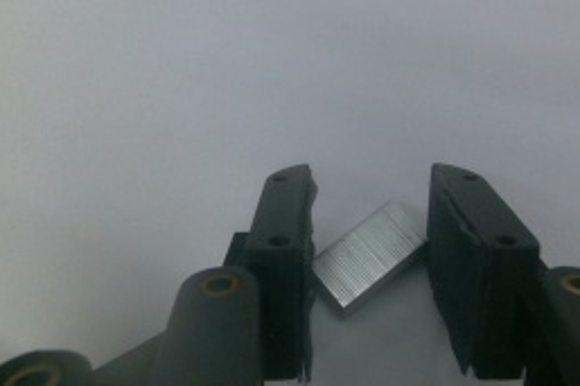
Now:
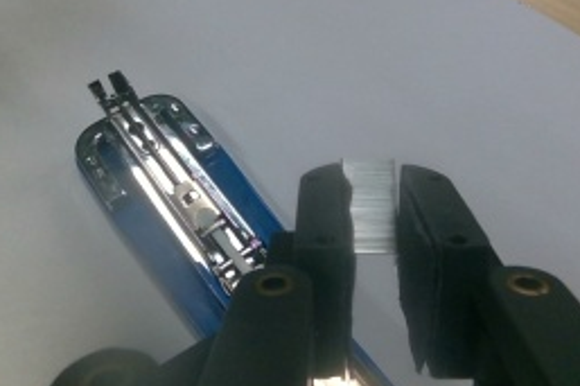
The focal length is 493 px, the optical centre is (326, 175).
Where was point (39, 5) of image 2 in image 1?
out of view
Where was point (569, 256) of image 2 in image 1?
[296, 132]
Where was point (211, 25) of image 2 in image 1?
out of view
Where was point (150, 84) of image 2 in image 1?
out of view
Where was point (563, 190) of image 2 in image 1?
[276, 43]
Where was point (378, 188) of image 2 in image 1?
moved
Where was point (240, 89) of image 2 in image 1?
out of view
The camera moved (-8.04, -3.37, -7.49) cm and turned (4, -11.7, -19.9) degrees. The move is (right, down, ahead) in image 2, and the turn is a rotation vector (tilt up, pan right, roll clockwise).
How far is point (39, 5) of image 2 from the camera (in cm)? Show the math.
Same point in image 1: out of view, so can't triangulate
Depth by eye ≈ 30.4 cm
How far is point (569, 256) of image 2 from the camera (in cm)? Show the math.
Same point in image 1: (296, 132)
Lens distortion: small
With the camera's turn undone = (296, 132) rotated by (-4, 11.7, 19.9) degrees = (406, 175)
Shift in x = 406 − 569 = -163 px
Pixels from centre = 406 − 326 = 80 px
Depth = (focal length × move right − pixels from centre × move ahead) ÷ shift = (493 × (-8.04) − 80 × (-7.49)) ÷ (-163) = (-3963.72 − (-599.2)) ÷ (-163) = -3364.52 ÷ (-163) = 20.6 cm
